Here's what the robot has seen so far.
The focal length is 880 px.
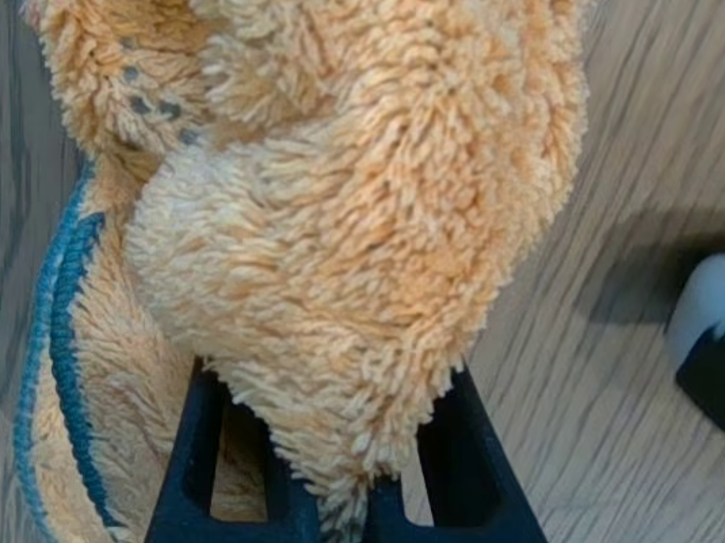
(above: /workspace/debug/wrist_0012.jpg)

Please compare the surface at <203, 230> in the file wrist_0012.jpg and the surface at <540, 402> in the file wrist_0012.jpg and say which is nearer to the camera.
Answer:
The surface at <203, 230> in the file wrist_0012.jpg
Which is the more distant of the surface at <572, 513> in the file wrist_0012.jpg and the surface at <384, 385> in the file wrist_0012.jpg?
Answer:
The surface at <572, 513> in the file wrist_0012.jpg
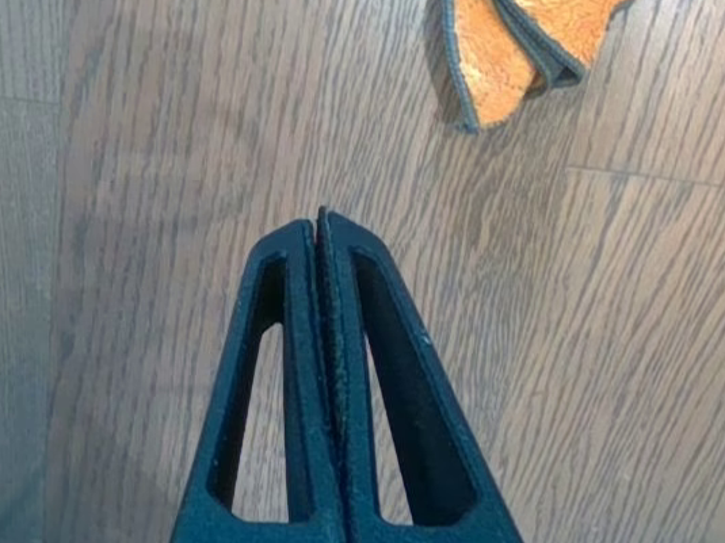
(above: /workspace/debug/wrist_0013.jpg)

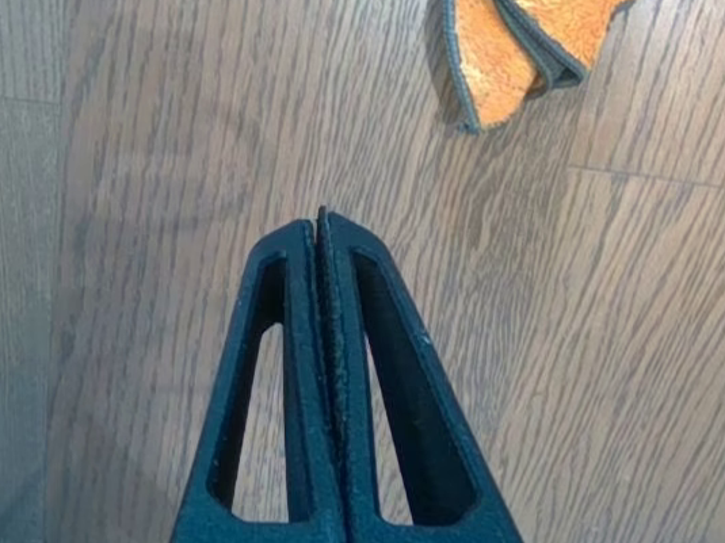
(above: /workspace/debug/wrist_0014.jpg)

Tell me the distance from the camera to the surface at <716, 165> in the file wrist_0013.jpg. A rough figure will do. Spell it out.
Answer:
Forty-five centimetres
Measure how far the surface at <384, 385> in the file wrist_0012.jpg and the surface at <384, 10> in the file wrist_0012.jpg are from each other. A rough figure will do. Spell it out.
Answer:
Four centimetres
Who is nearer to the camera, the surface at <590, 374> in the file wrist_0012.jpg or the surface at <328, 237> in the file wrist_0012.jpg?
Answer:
The surface at <328, 237> in the file wrist_0012.jpg
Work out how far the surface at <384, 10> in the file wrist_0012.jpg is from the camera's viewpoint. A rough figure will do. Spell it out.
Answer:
Eight centimetres
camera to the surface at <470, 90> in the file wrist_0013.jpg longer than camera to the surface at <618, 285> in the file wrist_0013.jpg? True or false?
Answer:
False
